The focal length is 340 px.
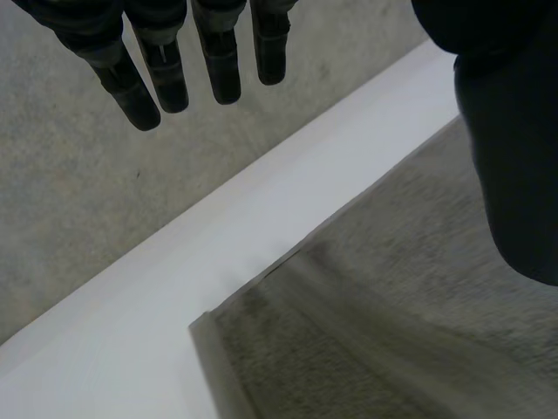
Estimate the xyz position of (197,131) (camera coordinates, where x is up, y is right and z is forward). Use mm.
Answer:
(146, -149, 618)

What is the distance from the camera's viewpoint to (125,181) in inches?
22.88

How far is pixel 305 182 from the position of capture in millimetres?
487

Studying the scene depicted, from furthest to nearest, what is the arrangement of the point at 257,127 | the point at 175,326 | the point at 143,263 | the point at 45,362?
the point at 257,127, the point at 143,263, the point at 45,362, the point at 175,326

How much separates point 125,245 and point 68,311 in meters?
0.133

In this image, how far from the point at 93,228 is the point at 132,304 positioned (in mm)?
196

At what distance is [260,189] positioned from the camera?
544 mm

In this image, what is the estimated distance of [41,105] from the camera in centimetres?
51.2

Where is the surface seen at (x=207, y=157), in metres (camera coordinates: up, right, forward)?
(0.102, -0.133, 0.634)

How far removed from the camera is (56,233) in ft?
1.808

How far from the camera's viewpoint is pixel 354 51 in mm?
725

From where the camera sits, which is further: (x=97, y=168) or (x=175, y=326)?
(x=97, y=168)

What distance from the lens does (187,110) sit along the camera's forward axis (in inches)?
23.80

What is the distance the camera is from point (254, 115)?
2.156ft

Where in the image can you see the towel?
(366,350)

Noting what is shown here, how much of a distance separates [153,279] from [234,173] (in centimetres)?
26.4

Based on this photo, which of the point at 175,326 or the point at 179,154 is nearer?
the point at 175,326

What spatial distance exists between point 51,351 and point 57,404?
12.2 centimetres
